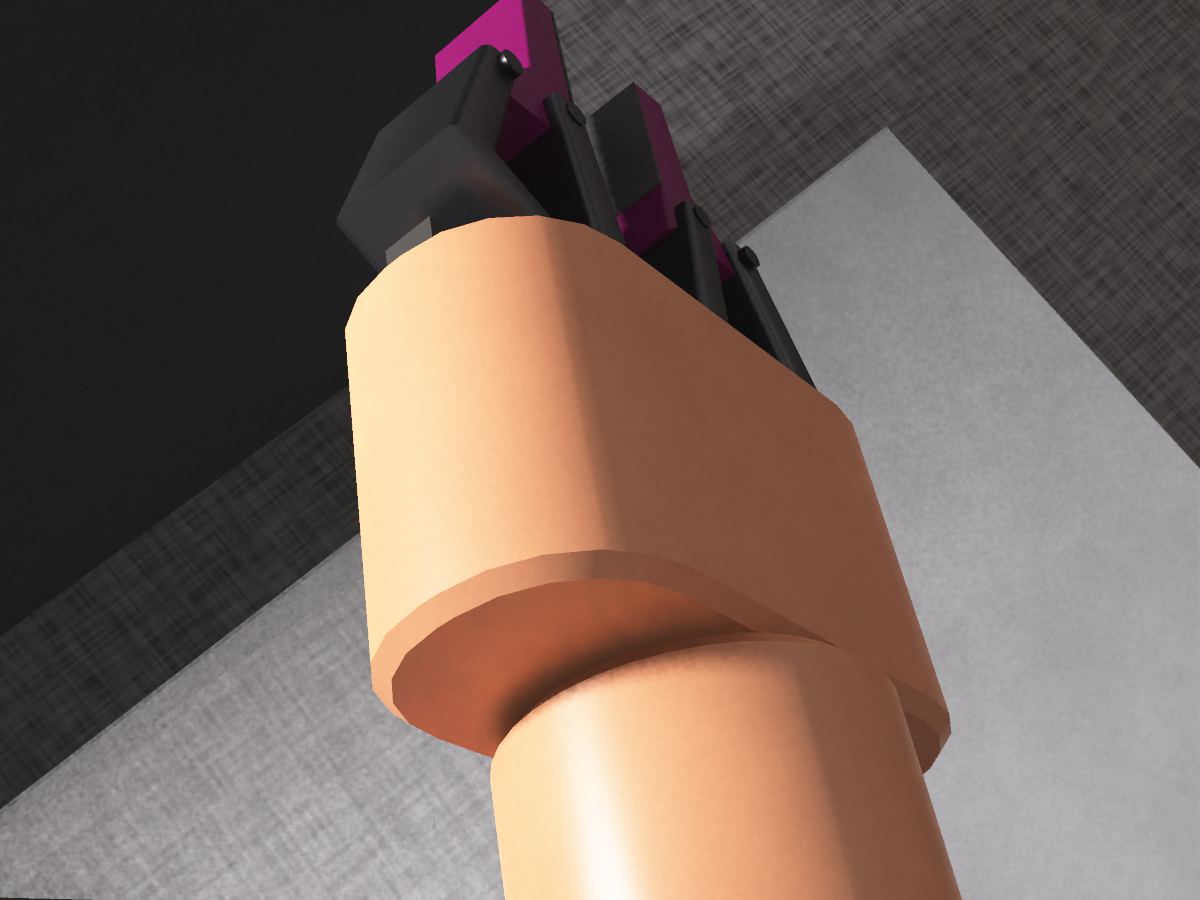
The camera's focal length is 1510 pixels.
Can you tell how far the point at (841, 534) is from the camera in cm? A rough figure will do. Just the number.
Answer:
21
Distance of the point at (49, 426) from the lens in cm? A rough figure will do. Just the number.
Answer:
93
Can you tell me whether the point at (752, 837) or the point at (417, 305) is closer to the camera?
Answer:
point at (752, 837)
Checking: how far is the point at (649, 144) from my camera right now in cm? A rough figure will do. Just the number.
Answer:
27
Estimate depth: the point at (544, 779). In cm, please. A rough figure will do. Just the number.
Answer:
18
